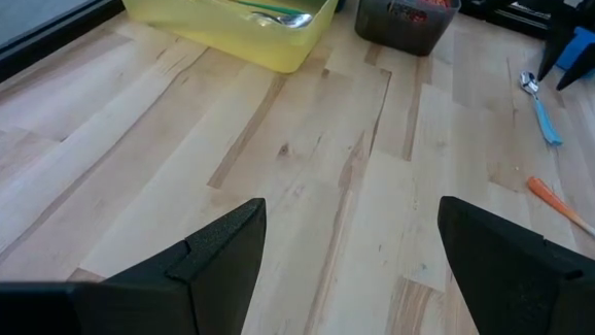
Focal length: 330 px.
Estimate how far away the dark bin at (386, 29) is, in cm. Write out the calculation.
Physical size ≈ 14.2 cm
Opposite edges: (355, 23), (457, 10)
Apparent size = √((457 − 355)² + (23 − 10)²) = 103 px
Distance = focal length × physical size / apparent size = 330 × 14.2 / 103 = 45.5 cm
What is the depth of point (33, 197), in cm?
25.4
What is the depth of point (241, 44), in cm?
39.8
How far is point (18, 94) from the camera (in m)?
0.31
